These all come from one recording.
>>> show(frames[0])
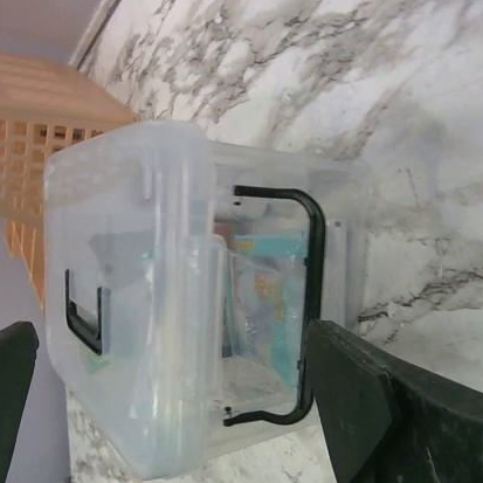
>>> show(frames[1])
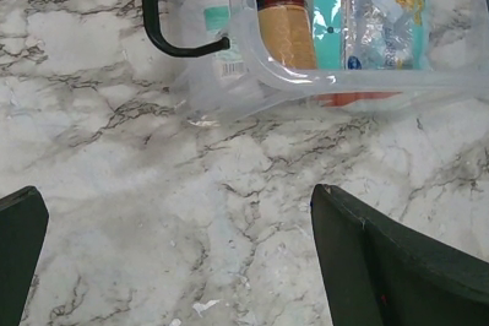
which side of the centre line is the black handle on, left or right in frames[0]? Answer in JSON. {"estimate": "right"}
